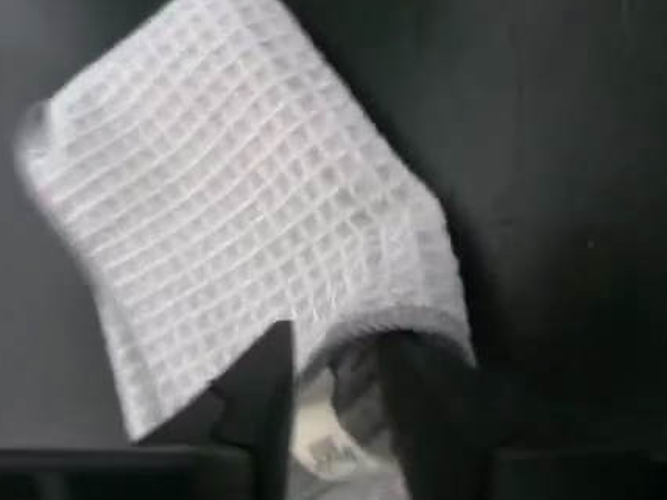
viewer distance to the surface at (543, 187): 5.7 in
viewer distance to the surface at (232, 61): 6.0 in
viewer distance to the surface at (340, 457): 5.0 in
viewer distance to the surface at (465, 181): 6.1 in
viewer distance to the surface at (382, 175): 5.6 in
